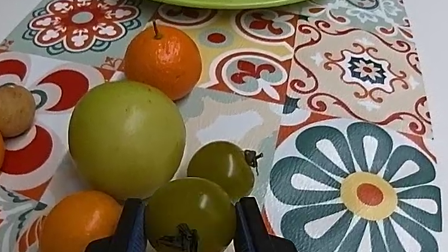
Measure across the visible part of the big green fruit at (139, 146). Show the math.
True size ≈ 4.8 cm
Edges: (72, 112), (179, 166)
Apparent size = √((179 − 72)² + (166 − 112)²) = 120 px
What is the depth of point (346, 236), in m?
0.145
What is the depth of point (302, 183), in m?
0.164
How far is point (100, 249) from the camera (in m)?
0.093
